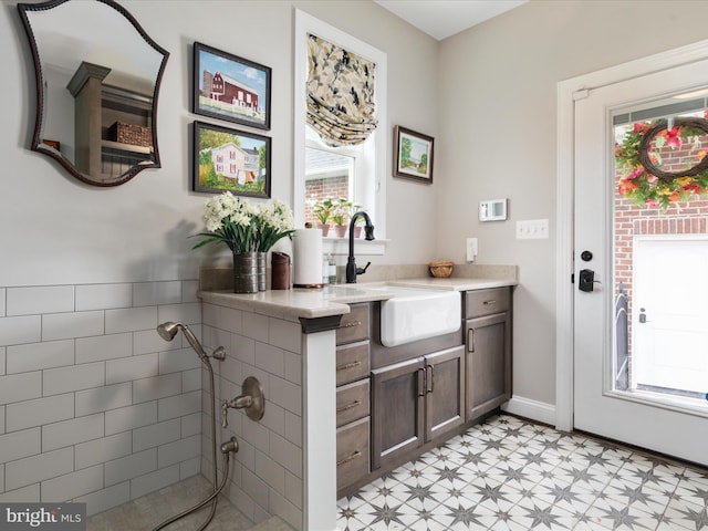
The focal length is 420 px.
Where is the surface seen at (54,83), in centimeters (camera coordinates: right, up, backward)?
(-112, 68, -159)

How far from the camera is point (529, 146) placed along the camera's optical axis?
282cm

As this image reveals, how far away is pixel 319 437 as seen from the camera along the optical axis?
57.6 inches

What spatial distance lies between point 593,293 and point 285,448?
2.01 meters

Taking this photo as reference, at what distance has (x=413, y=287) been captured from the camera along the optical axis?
8.44 ft

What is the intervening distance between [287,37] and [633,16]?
194 cm

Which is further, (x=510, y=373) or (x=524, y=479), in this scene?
(x=510, y=373)

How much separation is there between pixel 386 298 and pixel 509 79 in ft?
6.56

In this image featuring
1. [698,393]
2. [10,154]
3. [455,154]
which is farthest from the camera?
[455,154]

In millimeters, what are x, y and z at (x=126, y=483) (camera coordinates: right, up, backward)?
(-958, -921, -1789)

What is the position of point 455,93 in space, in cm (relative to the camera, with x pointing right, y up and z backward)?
(77, 131, -323)

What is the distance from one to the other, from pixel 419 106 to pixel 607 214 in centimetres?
150

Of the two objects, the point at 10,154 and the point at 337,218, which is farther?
the point at 337,218

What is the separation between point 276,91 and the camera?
7.50 feet

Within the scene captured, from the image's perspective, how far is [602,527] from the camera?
1676 mm

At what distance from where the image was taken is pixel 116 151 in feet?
5.69

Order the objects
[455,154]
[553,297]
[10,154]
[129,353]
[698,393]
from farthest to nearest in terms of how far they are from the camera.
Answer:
[455,154] → [553,297] → [698,393] → [129,353] → [10,154]

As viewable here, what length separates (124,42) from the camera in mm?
1757

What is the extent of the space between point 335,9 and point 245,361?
7.09ft

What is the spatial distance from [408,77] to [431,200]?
0.91m

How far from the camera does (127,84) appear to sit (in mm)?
1768

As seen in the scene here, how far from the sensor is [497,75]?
2.99 meters

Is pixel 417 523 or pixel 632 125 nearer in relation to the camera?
pixel 417 523
